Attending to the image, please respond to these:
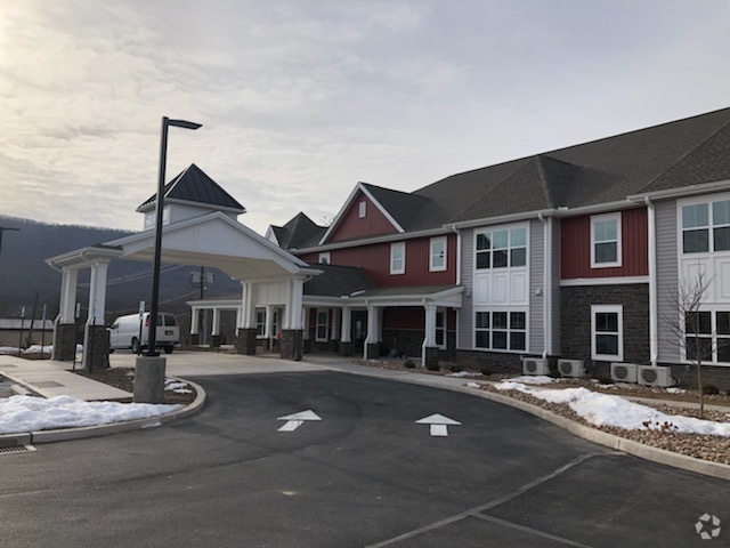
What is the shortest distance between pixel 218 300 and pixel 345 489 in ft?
100

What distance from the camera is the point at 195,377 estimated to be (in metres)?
17.4

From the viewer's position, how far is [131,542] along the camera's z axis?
4820 mm

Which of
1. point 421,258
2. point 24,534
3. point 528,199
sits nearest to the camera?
point 24,534

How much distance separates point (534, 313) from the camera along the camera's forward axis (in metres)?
21.5

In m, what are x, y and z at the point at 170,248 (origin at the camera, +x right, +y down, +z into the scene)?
(-6.83, -0.90, 20.61)

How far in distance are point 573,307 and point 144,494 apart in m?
17.8

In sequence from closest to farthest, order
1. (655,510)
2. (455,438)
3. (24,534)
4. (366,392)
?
(24,534), (655,510), (455,438), (366,392)

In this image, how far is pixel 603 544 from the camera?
5.14m

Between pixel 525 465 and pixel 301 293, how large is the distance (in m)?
18.2

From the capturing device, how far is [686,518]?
593 cm

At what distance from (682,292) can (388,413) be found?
1030cm

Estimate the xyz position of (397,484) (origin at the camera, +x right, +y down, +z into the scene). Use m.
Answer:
(0.38, 2.46, 6.87)

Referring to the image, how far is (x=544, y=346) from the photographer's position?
826 inches

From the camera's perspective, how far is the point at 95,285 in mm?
19438

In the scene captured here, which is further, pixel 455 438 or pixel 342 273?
pixel 342 273

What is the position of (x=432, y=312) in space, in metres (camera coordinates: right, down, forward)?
(2.69, 1.52, 23.30)

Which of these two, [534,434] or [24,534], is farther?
[534,434]

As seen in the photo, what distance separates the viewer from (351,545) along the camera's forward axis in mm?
4910

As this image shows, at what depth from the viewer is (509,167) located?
1152 inches

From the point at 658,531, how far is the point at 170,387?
11599 millimetres

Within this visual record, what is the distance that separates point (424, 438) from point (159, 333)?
2192 centimetres

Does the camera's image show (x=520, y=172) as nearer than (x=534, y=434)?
No
